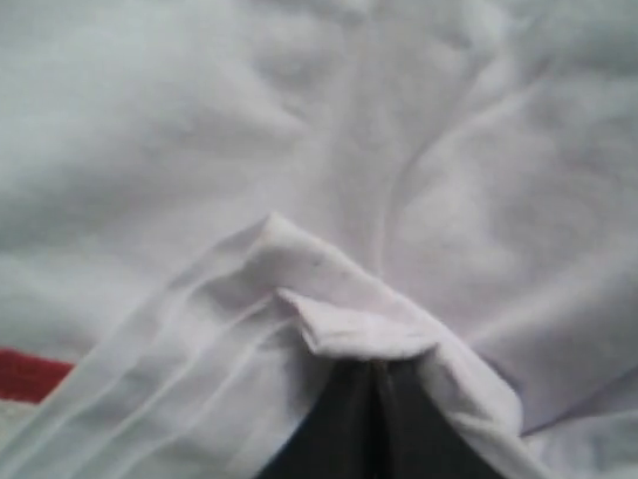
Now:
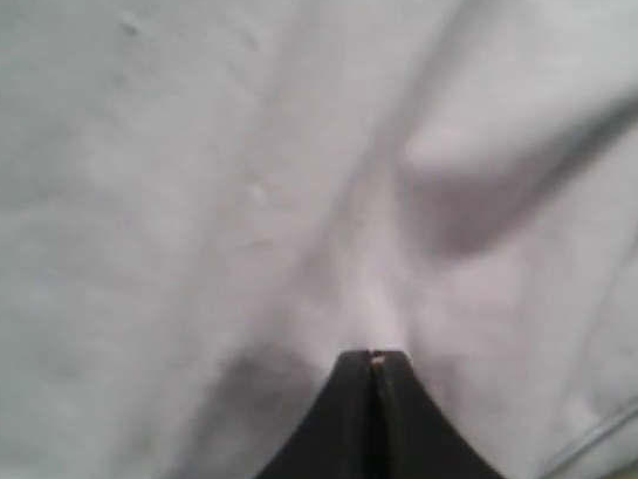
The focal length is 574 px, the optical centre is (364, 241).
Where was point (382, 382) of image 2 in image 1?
on the gripper
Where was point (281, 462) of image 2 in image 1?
on the gripper
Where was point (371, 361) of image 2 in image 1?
on the gripper
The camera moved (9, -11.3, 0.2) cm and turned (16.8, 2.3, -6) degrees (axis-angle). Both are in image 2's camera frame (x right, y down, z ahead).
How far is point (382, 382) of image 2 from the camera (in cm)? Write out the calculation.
Match in image 1: it moves with the camera, so can't triangulate
Depth ≈ 10.0 cm
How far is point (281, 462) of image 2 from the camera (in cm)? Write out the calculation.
Match in image 1: it moves with the camera, so can't triangulate
Depth ≈ 7.8 cm
